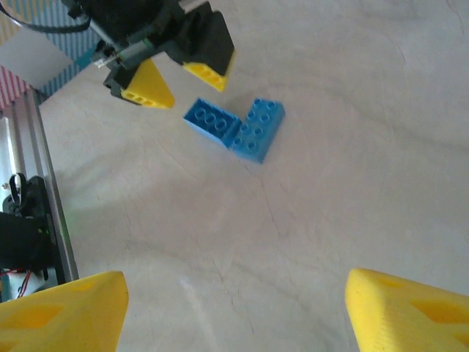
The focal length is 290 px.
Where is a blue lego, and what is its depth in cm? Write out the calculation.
Location: (253, 139)
Edge pixels: (244, 158), (271, 100)
Apparent size = √((271 - 244)² + (158 - 100)²) = 64 px
Physical size ≈ 6.5 cm
Depth = focal length × physical size / apparent size = 290 × 6.5 / 64 = 29.5 cm
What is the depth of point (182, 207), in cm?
31.3
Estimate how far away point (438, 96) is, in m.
0.258
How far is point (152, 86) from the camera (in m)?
0.320
